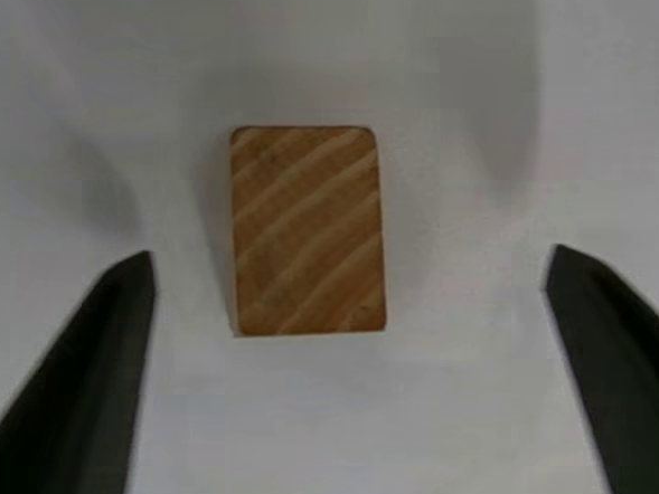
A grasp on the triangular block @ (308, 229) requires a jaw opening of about 1.0 inches.
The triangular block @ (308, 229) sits 4.8 inches from the camera.
